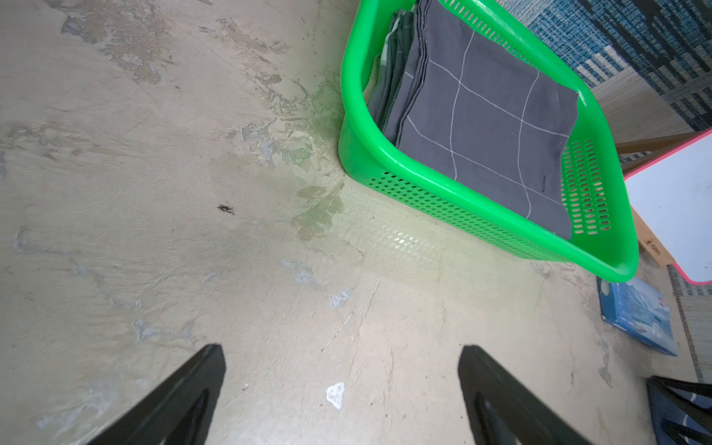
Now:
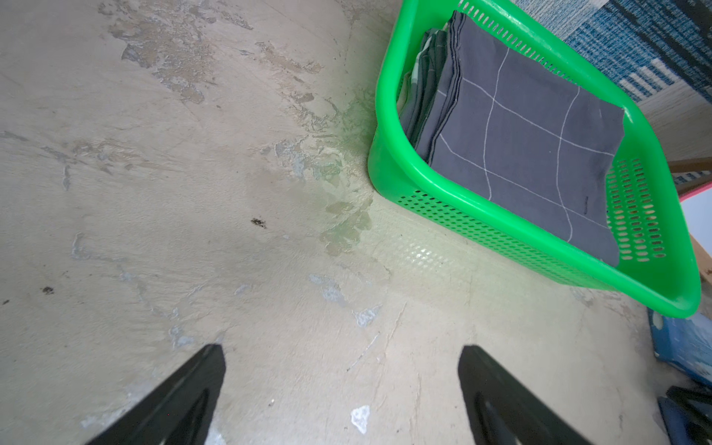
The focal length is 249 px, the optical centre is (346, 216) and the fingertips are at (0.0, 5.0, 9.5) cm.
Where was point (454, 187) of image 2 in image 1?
[421, 168]
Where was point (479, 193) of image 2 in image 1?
[445, 173]
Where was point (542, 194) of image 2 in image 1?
[504, 173]
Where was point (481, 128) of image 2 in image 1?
[448, 110]
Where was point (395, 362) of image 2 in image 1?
[369, 339]
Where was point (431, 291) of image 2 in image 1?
[403, 270]
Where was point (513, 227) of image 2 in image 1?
[477, 205]
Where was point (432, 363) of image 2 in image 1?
[404, 338]
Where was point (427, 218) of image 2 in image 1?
[398, 200]
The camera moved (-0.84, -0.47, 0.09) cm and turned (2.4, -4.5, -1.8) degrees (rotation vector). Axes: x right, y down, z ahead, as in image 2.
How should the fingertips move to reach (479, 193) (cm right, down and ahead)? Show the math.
Same point in image 1: (445, 173)
Lens distortion: small
Corrected for the turn = (445, 173) rotated by (-2.4, 4.5, 1.8) degrees = (469, 186)
Disparity in x = 469 - 479 = -10 px
Pixels from centre = 469 - 346 = 123 px
Depth = (focal length * move right - pixels from centre * move ahead) / disparity = (249 * (-0.84) - 123 * 0.09) / (-10) = (-209.16 - 11.07) / (-10) = -220.23 / (-10) = 22.0 cm
Right of the camera = (x - centre x) * depth / focal length = (479 - 346) * 22.0 / 249 = 11.8 cm
Down from the camera = (y - centre y) * depth / focal length = (193 - 216) * 22.0 / 249 = -2.0 cm
From the fingertips = (right, down, depth) - fingertips = (11.8, -2.0, 22.0) - (0.0, 5.0, 9.5) = (11.8, -7.0, 12.5) cm
Would closing now pinch that exact spot? no
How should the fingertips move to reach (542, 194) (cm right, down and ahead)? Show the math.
Same point in image 1: (504, 173)
Lens distortion: small
Corrected for the turn = (504, 173) rotated by (-2.4, 4.5, 1.8) degrees = (533, 187)
Disparity in x = 533 - 542 = -9 px, too small to triangulate
Depth ≈ 25.7 cm
Right of the camera ≈ 20.4 cm
Down from the camera ≈ -2.2 cm
From the fingertips = (right, down, depth) - fingertips = (20.4, -2.2, 25.7) - (0.0, 5.0, 9.5) = (20.4, -7.2, 16.2) cm
Would closing now pinch that exact spot? no
